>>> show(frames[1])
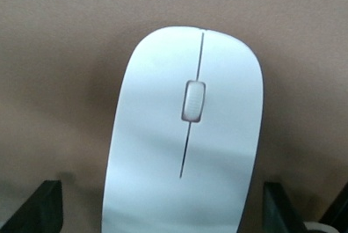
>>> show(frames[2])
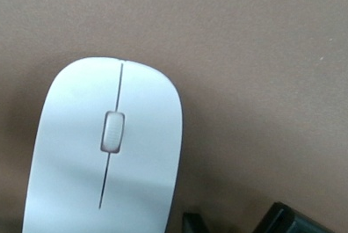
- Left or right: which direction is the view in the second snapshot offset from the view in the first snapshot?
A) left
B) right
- B
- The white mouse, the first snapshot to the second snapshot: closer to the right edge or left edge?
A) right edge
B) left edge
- B
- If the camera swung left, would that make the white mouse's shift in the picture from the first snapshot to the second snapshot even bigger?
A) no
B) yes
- A
